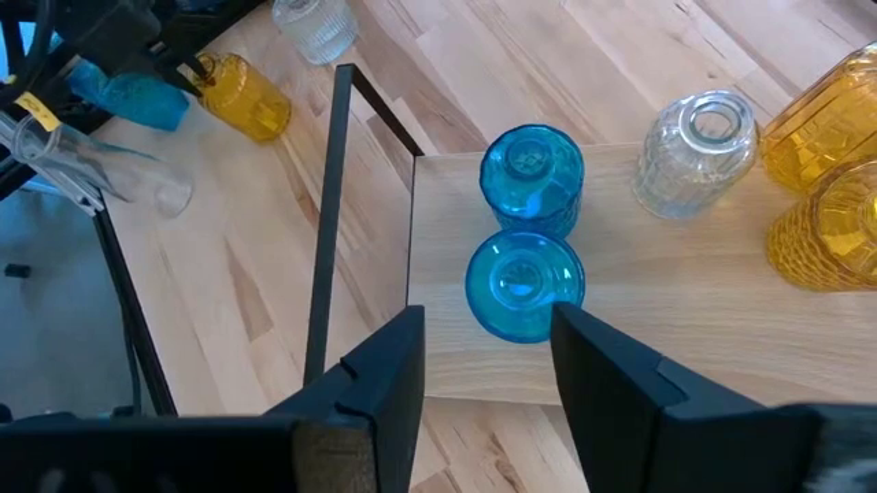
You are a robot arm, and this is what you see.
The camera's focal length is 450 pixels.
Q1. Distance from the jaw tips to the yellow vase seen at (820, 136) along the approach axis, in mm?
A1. 173 millimetres.

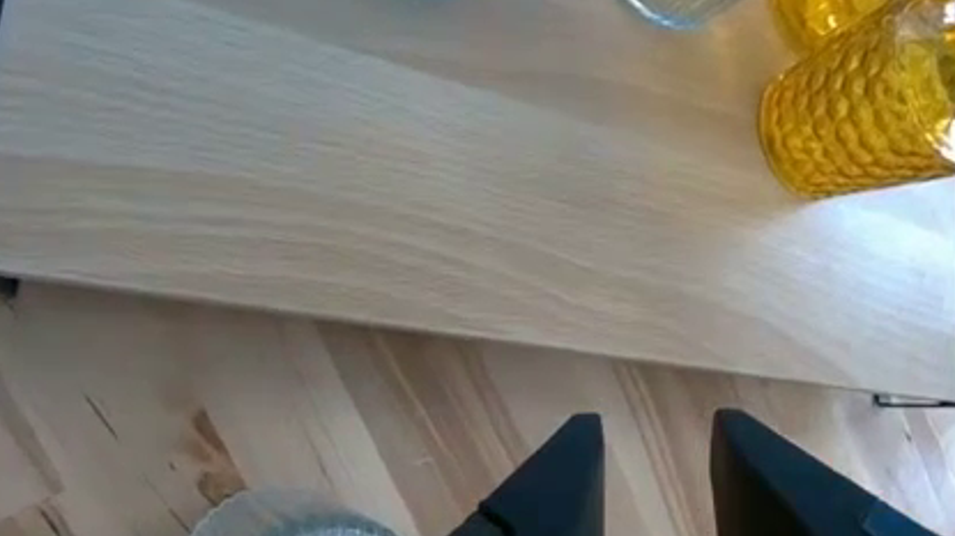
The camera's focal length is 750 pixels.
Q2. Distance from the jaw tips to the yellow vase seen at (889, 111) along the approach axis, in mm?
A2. 182 millimetres.

